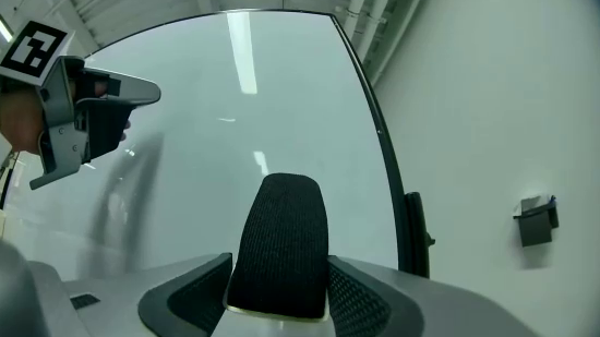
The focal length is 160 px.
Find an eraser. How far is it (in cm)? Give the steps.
Location: (282, 241)
Opposite edges: (241, 239), (328, 252)
Size in the image = √((328 − 241)² + (252 − 239)²) = 88 px
Physical size ≈ 6.0 cm
Depth = focal length × physical size / size in the image = 160 × 6.0 / 88 = 10.9 cm
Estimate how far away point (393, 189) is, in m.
0.180
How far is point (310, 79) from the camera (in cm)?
26.3
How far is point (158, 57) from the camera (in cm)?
29.2
